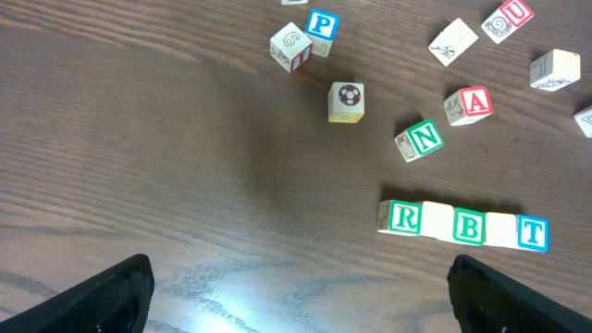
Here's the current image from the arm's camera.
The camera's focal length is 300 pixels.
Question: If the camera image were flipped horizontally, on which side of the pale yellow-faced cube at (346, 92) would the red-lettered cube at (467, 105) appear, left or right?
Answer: left

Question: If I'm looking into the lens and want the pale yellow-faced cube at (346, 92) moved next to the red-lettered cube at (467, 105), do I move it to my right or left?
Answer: left

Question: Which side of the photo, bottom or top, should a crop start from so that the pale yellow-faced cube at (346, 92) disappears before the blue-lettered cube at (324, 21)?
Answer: bottom

